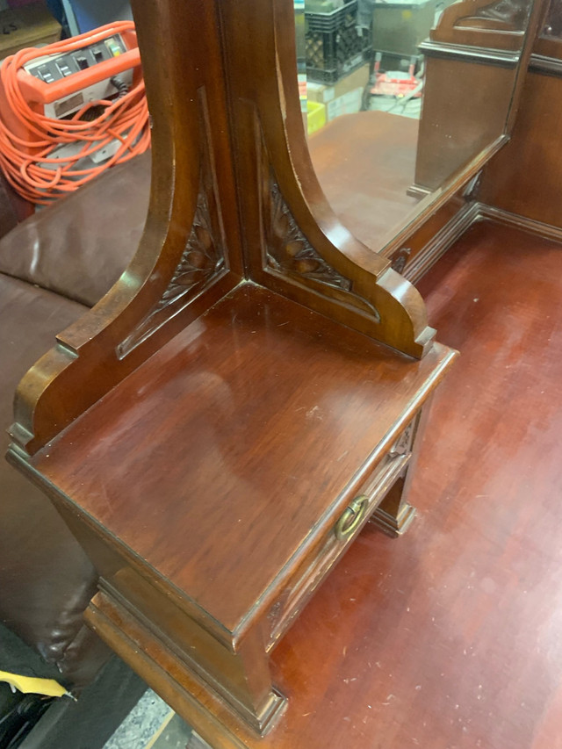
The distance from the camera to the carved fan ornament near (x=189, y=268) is 62cm.
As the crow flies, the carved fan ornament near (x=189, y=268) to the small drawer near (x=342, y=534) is 23cm.
